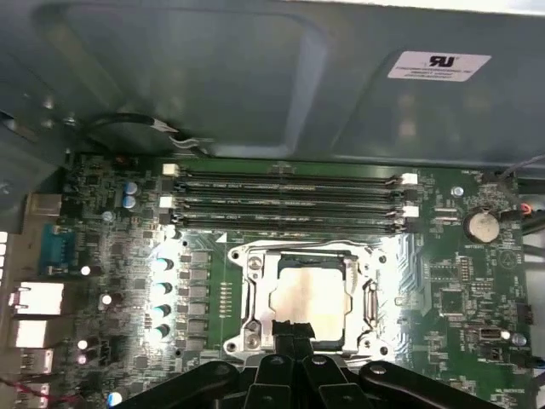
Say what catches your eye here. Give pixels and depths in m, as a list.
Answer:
- small silver-topped square cpu [308,300]: 0.206 m
- green motherboard [460,282]: 0.220 m

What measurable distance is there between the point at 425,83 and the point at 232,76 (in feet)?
0.25

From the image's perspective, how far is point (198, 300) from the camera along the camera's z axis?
21.1cm

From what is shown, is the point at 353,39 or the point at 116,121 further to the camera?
the point at 116,121

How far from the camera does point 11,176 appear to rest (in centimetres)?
15.0

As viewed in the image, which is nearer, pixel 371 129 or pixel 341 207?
pixel 371 129

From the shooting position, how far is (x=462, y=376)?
21.1 centimetres

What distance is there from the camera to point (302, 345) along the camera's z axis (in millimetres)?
133

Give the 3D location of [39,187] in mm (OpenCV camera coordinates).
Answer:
(-137, -12, 196)

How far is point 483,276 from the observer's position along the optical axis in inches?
8.69

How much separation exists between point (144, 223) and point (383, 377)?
0.555 ft

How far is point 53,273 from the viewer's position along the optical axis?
0.678ft

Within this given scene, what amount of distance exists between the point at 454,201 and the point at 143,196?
209mm

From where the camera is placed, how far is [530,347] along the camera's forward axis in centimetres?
21.4

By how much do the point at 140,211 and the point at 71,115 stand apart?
7.3 cm

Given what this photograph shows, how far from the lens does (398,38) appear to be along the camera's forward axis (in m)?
0.11

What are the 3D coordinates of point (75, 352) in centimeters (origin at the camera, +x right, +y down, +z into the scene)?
(-12.0, 8.7, 20.3)

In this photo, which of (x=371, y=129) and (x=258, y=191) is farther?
(x=258, y=191)
